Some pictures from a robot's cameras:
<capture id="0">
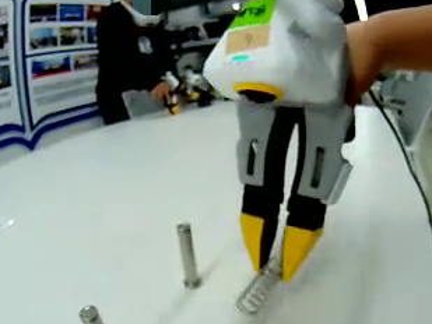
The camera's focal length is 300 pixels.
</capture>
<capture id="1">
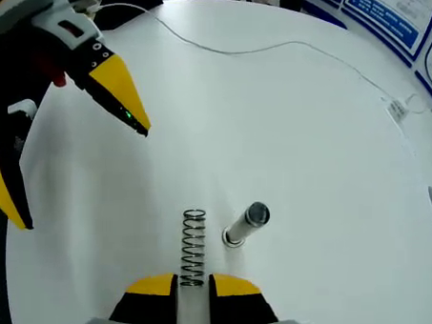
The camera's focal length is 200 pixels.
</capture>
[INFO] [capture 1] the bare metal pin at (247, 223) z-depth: 8.7 cm
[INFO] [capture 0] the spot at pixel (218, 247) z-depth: 29.4 cm
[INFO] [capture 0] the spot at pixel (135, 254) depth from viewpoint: 29.3 cm
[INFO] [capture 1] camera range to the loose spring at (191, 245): 12.9 cm
